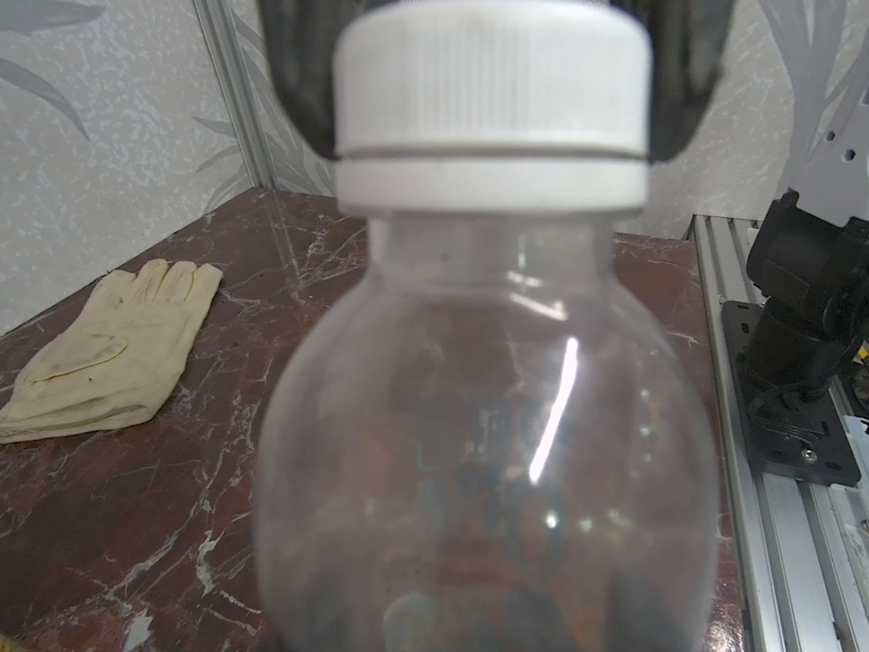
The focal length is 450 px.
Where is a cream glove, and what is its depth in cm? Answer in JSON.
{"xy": [109, 351], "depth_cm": 43.5}
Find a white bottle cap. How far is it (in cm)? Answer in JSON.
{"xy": [492, 106], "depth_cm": 4.6}
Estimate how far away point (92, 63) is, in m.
0.546
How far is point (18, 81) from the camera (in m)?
0.482
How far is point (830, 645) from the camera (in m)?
0.254
